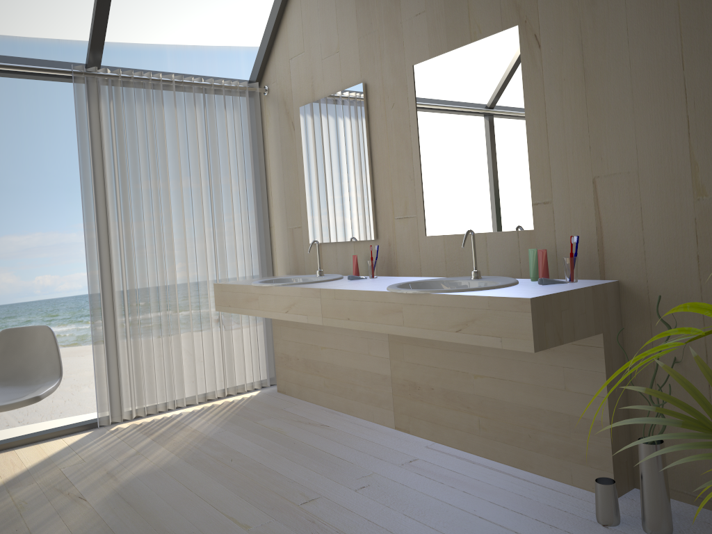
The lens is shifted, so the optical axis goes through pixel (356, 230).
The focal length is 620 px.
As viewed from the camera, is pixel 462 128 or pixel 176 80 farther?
pixel 176 80

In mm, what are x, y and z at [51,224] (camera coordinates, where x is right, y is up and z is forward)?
(-6268, 120, 12683)

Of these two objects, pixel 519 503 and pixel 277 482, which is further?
pixel 277 482

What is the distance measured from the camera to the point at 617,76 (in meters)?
2.25

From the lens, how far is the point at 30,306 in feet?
40.8

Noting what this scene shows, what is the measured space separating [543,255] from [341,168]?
1.53 meters

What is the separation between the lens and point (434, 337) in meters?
2.33

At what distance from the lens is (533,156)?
2.56m

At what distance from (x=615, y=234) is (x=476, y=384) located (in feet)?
2.93

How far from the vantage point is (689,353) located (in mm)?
2104

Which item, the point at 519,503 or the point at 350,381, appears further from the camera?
the point at 350,381

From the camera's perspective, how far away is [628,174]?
2240 millimetres

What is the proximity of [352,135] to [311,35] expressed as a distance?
0.79 m

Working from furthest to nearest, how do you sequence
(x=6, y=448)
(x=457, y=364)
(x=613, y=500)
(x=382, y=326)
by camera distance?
(x=6, y=448)
(x=457, y=364)
(x=382, y=326)
(x=613, y=500)

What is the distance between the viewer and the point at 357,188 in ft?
11.4

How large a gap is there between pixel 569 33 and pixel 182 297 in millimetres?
2690

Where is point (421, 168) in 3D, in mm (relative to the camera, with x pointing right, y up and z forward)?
(328, 310, 3104)

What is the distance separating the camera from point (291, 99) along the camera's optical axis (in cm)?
403

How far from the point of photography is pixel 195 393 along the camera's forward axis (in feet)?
12.6

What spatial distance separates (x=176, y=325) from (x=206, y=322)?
20 cm

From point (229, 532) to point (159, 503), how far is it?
455 mm

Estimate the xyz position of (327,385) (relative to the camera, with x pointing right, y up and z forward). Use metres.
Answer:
(-0.17, -0.92, 3.64)

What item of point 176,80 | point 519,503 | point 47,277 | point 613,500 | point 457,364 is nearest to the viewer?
point 613,500
